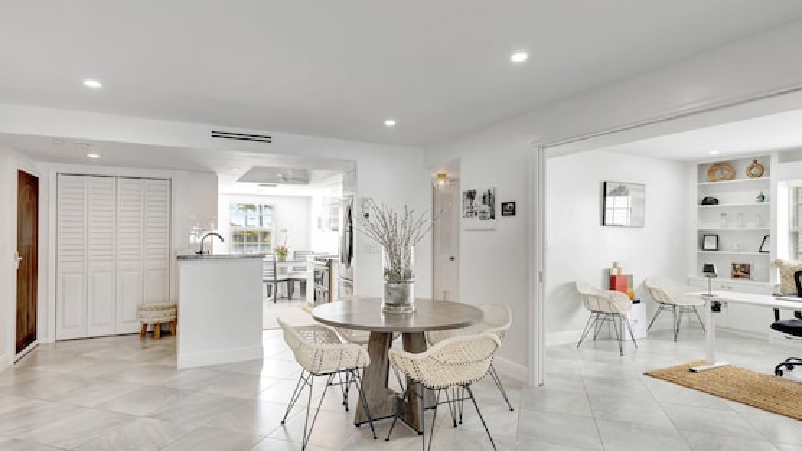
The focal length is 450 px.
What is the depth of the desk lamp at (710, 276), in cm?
489.5
